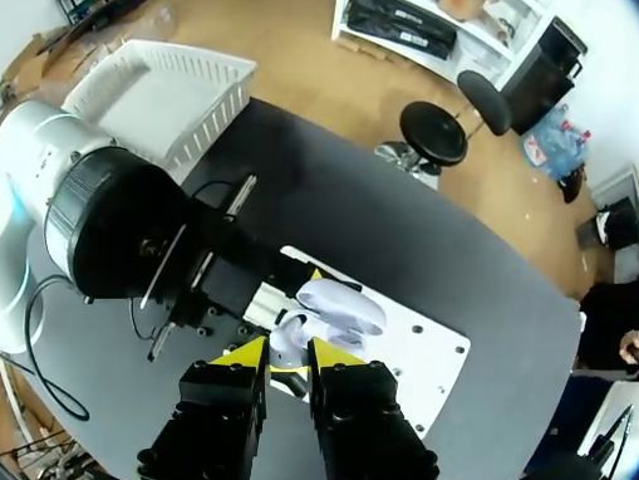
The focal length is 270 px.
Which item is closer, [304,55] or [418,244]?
[418,244]

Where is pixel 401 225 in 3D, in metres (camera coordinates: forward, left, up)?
(0.359, -0.114, 0.020)

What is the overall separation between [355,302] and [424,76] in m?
2.006

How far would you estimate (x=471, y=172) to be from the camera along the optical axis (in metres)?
1.352

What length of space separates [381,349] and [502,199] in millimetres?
1530

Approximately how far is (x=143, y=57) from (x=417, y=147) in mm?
921

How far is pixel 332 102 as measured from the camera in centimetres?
135.5

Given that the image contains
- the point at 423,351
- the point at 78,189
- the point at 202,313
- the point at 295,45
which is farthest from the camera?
the point at 295,45

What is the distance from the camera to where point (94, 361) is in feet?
0.816

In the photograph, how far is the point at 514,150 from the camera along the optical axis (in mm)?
1480

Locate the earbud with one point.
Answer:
(285,332)

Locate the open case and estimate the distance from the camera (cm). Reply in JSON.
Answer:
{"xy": [345, 309], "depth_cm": 12.6}

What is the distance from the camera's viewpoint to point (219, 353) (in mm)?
285

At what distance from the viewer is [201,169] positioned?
1.139 feet

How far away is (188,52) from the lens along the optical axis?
12.89 inches

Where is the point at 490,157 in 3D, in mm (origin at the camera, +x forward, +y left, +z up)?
(1413, -1120, 533)

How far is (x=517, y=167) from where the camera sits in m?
1.437

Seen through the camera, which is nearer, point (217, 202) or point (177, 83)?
point (217, 202)

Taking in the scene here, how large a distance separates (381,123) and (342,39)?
81.1 centimetres
